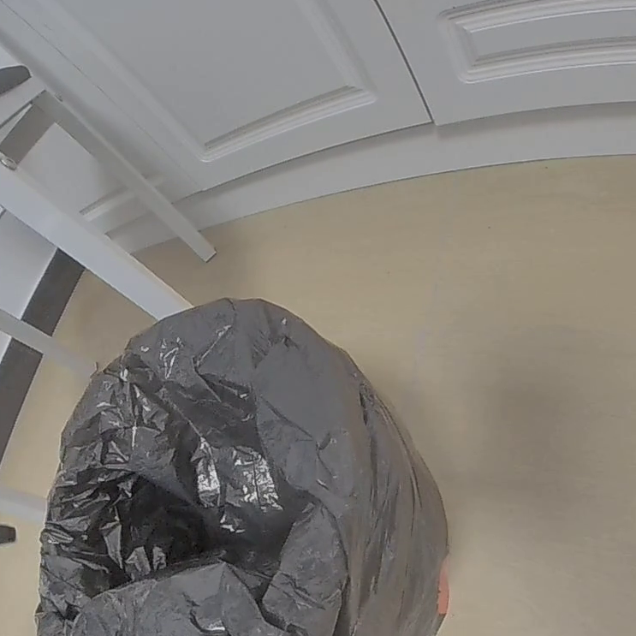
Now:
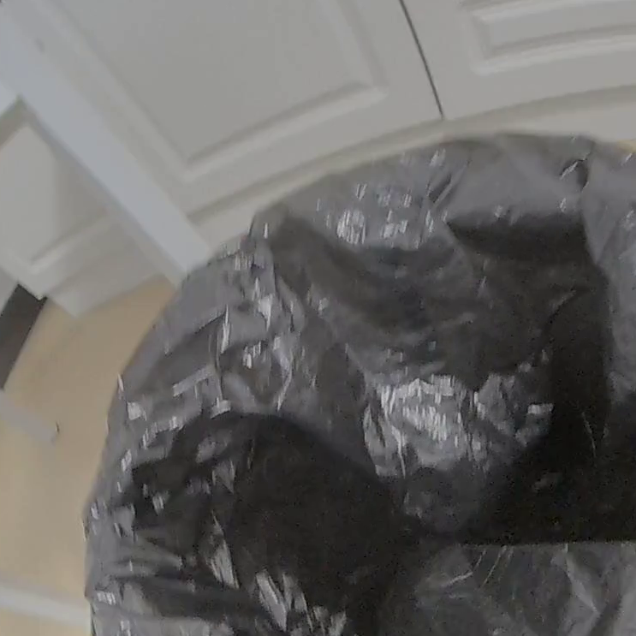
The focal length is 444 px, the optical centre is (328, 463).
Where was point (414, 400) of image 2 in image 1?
[220, 467]
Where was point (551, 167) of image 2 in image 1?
[272, 348]
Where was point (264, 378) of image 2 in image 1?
[128, 449]
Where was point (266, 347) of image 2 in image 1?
[128, 430]
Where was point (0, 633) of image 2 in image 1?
[36, 529]
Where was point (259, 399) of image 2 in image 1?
[126, 460]
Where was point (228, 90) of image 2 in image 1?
[230, 90]
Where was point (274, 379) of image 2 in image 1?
[131, 452]
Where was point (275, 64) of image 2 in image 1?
[268, 70]
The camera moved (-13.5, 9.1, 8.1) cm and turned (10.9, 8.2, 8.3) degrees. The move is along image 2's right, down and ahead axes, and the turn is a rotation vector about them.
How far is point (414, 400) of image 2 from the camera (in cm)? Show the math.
In image 1: (220, 467)
Lens distortion: small
Corrected for the turn = (220, 467) rotated by (-10.9, -8.2, -8.3) degrees = (155, 576)
Parallax in x = 155 - 414 = -259 px
Pixels from centre = 155 - 328 = -173 px
Depth = (focal length * move right - pixels from centre * move ahead) / parallax = (444 * (-13.5) - (-173) * 8.1) / (-259) = (-5994 - (-1401.3)) / (-259) = -4592.7 / (-259) = 17.7 cm
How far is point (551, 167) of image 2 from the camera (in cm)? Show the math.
In image 1: (272, 348)
Lens distortion: too large to triangulate
Estimated depth ~ 12.3 cm
